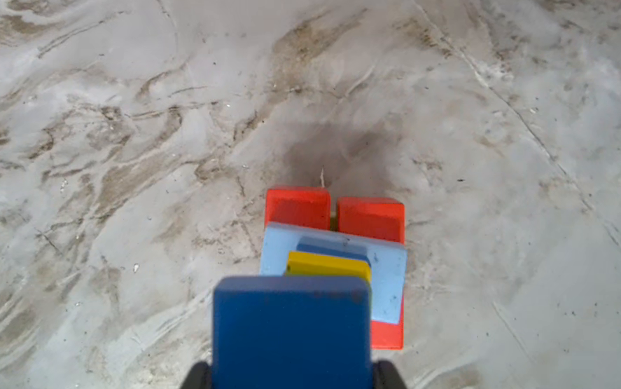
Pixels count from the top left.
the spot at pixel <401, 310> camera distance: 21.0 centimeters
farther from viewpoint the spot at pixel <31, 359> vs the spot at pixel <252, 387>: the spot at pixel <31, 359>
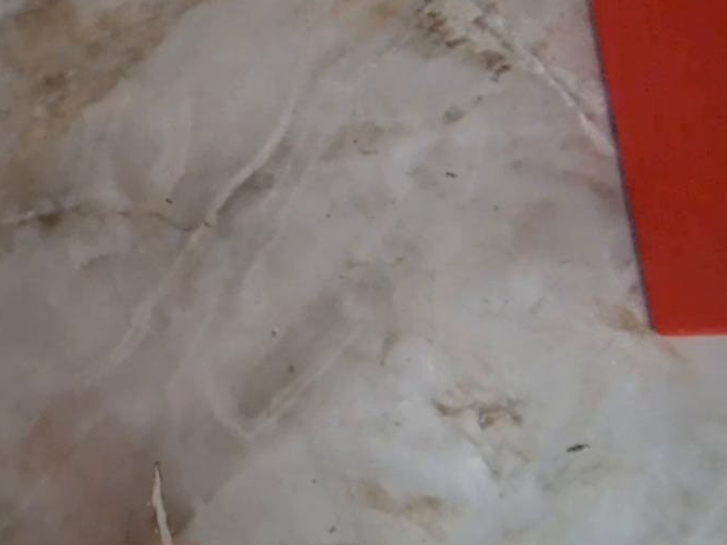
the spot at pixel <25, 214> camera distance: 10.8 centimeters
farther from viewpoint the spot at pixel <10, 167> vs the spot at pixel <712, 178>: the spot at pixel <712, 178>
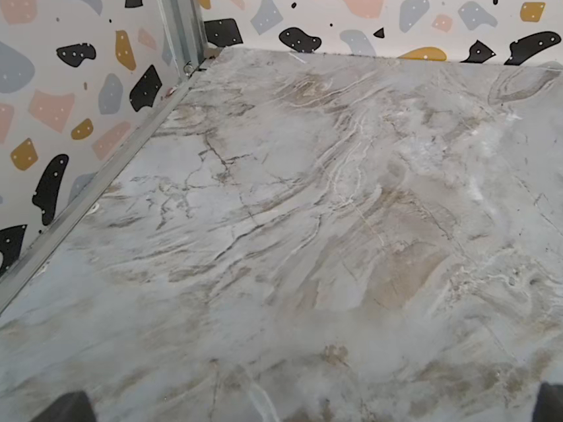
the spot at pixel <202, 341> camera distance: 24.3 centimeters
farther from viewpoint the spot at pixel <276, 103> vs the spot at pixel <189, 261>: the spot at pixel <276, 103>
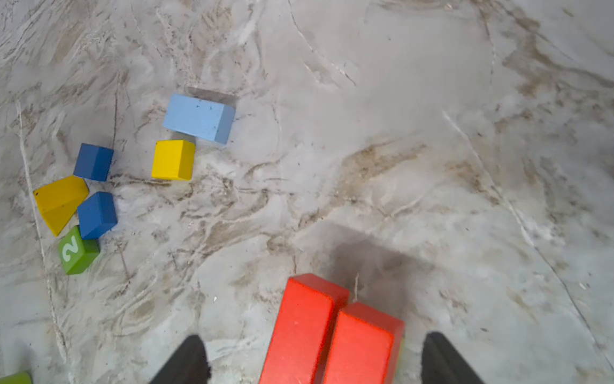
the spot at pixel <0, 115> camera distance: 45.5 centimeters
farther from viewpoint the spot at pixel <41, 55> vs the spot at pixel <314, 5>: the spot at pixel <41, 55>
